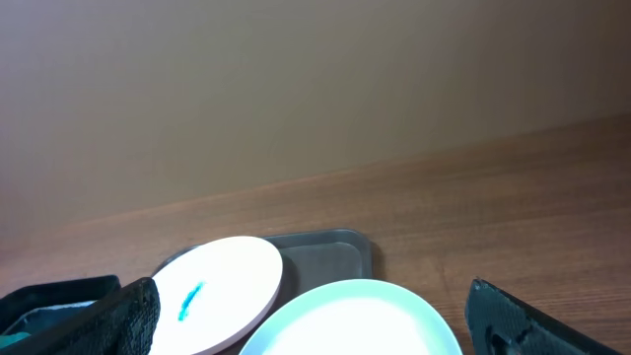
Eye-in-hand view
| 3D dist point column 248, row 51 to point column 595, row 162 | 55 cm |
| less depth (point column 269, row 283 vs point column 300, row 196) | point column 269, row 283 |
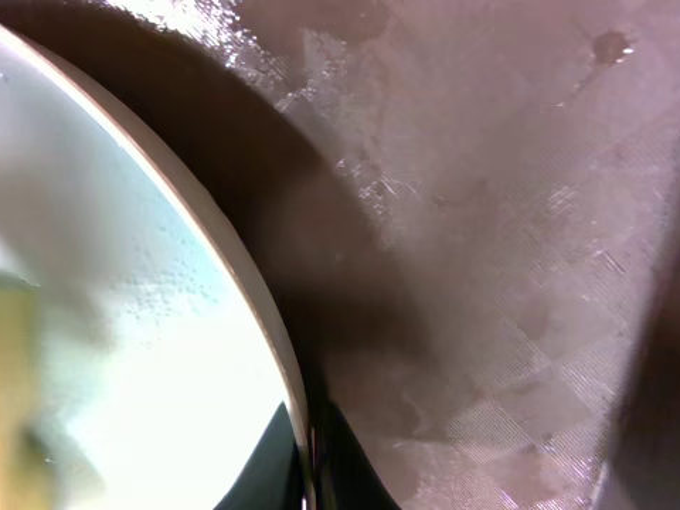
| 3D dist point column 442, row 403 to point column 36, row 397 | 11 cm |
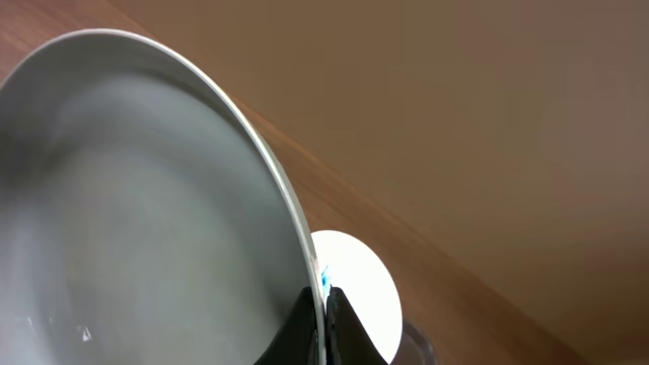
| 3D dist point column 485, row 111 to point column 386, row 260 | 28 cm |
